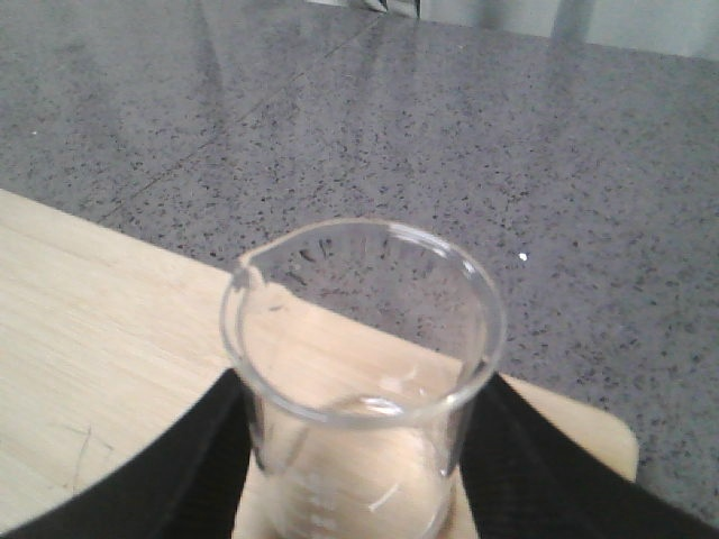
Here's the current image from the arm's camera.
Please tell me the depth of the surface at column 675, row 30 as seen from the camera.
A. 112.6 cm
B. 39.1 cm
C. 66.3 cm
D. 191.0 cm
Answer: B
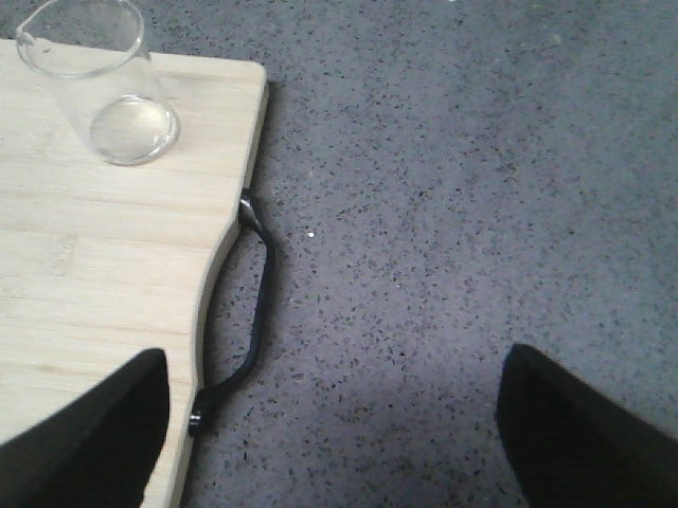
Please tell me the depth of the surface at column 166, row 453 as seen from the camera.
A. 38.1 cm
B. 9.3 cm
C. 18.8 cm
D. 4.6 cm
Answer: C
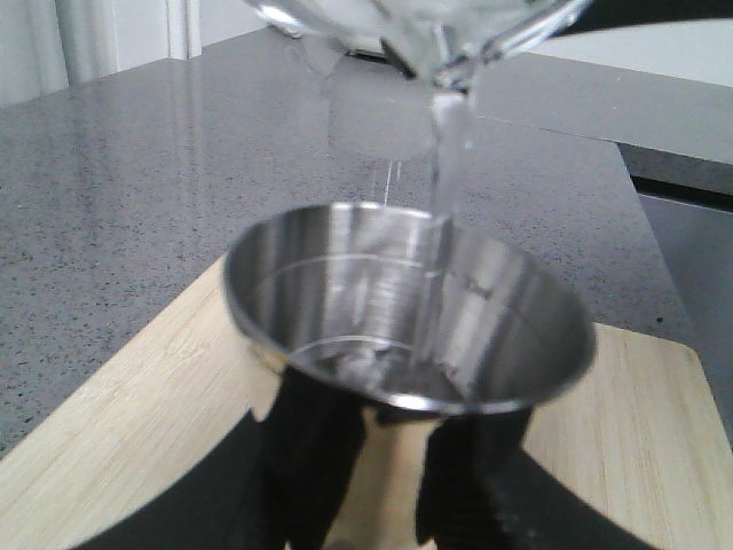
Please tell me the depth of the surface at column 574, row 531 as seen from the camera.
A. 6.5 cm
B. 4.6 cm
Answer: A
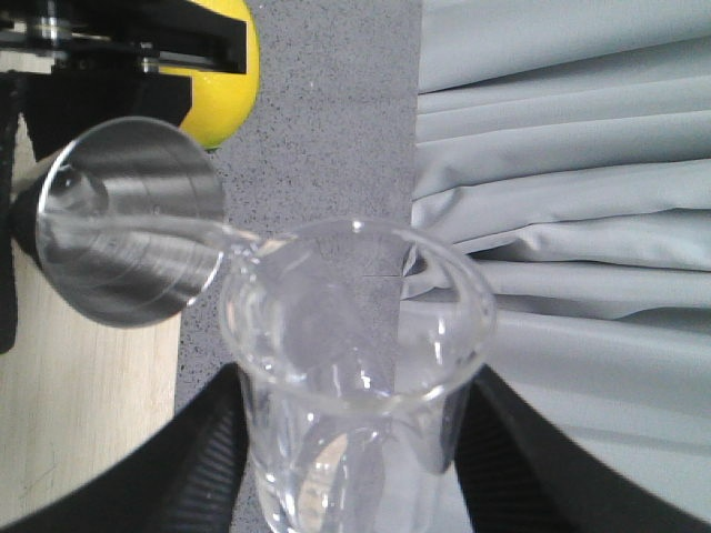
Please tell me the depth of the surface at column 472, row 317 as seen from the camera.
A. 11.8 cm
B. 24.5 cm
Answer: A
